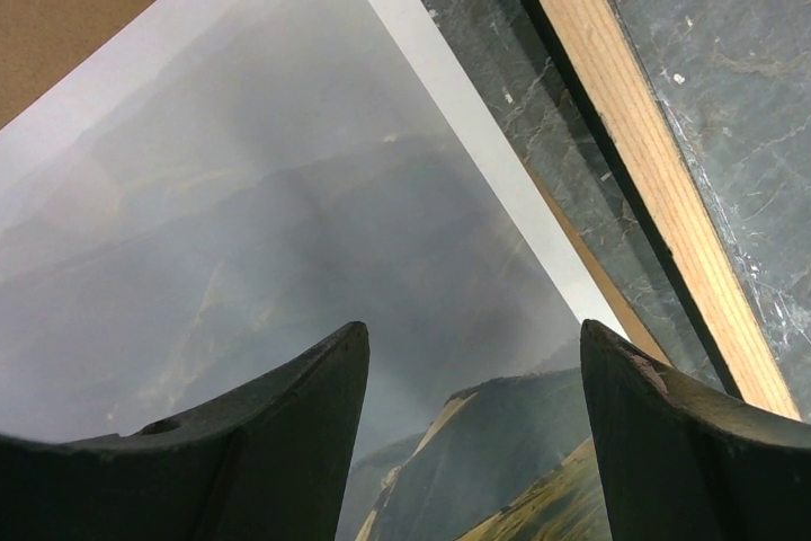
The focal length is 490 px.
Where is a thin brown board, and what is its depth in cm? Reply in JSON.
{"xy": [585, 23], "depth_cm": 13.0}
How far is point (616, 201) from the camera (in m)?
0.163
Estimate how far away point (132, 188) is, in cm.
15.1
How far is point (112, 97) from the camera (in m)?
0.142
